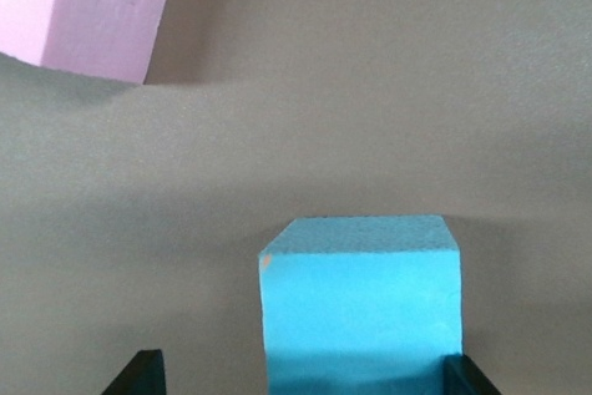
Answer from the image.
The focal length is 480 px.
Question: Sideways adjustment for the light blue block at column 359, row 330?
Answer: That's 1.6 cm to the right.

